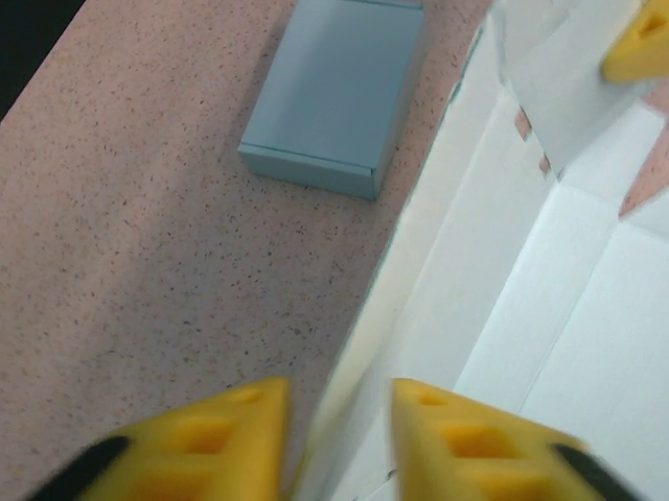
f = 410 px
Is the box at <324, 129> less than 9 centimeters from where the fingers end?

nope

